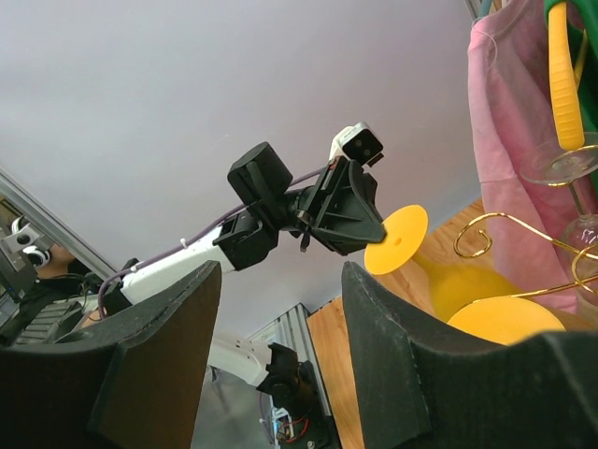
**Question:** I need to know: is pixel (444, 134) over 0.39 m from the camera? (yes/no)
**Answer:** Yes.

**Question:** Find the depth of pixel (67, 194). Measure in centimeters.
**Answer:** 80 cm.

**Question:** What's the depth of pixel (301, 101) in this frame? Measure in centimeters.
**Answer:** 79 cm.

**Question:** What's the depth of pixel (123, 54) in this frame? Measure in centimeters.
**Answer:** 71 cm.

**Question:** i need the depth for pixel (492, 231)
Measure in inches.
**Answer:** 16 in.

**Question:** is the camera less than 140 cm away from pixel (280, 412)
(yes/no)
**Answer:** Yes.

